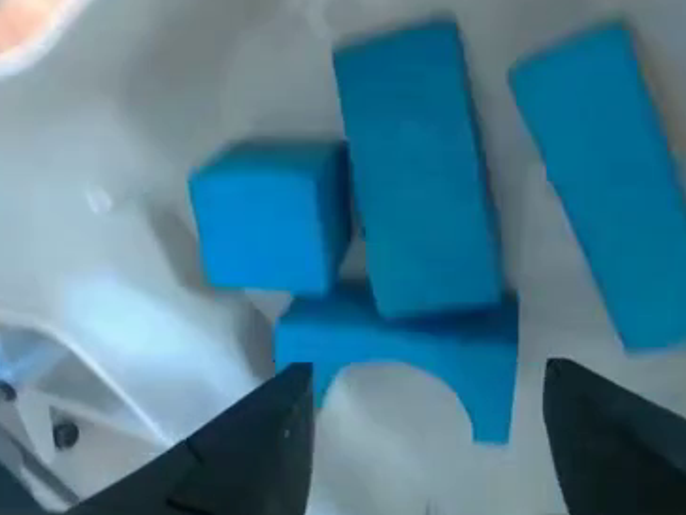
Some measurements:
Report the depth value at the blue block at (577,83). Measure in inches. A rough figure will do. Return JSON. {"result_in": 5}
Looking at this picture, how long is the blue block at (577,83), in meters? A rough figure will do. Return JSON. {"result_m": 0.07}
